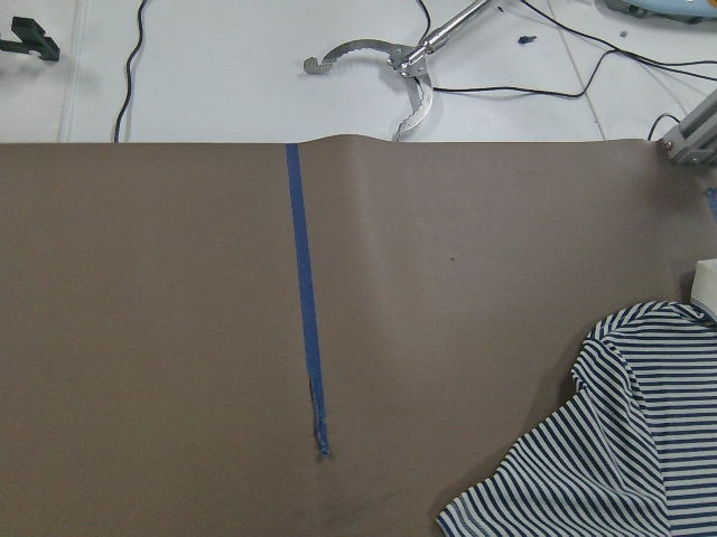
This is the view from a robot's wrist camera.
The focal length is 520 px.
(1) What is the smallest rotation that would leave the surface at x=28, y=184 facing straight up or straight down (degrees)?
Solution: 0°
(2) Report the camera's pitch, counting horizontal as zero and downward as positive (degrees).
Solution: 64°
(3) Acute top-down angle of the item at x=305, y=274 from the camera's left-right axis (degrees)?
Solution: 82°
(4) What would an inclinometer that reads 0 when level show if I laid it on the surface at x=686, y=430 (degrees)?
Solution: 2°
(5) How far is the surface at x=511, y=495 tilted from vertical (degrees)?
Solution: 63°
